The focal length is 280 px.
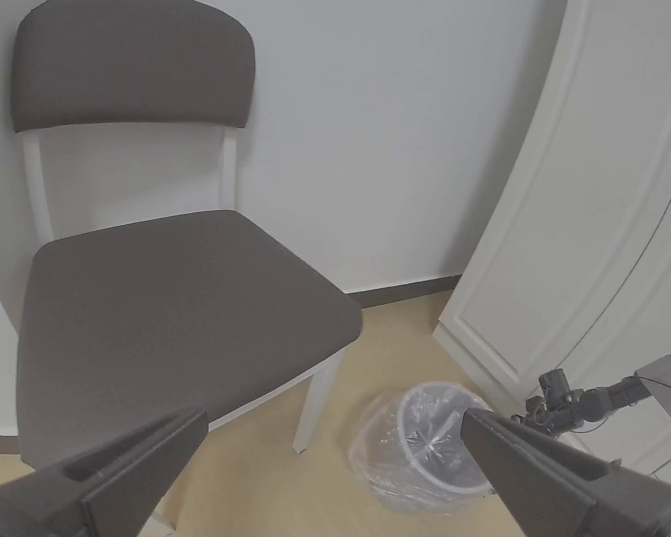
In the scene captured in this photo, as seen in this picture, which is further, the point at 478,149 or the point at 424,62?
the point at 478,149

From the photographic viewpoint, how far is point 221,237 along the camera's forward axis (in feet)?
1.423

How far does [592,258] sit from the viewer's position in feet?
1.741

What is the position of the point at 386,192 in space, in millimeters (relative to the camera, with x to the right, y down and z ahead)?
(149, -224, 809)

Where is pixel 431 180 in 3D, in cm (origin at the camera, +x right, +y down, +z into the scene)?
(31.0, -28.5, 86.7)

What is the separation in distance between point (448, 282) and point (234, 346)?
1.226 m

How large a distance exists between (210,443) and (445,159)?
1024mm

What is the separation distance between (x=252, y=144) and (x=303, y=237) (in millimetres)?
286

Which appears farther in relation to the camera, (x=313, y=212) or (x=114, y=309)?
(x=313, y=212)

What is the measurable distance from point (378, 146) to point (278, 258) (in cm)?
46.2

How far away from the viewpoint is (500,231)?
746mm

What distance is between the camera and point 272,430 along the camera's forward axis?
23.82 inches

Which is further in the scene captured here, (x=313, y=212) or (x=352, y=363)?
(x=352, y=363)

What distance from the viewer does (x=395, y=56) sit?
573 millimetres

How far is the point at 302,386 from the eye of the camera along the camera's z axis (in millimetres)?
737

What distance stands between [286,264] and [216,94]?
30.7 cm

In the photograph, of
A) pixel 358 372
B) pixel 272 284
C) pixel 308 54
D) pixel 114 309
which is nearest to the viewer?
pixel 114 309

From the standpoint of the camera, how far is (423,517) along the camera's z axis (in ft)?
1.605

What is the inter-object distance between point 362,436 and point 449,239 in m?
0.871

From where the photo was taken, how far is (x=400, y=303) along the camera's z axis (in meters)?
1.171

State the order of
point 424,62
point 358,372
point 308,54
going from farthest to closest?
point 358,372, point 424,62, point 308,54

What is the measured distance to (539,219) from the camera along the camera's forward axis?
25.27 inches

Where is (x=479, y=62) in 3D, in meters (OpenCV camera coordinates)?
(0.431, -0.615, 0.676)
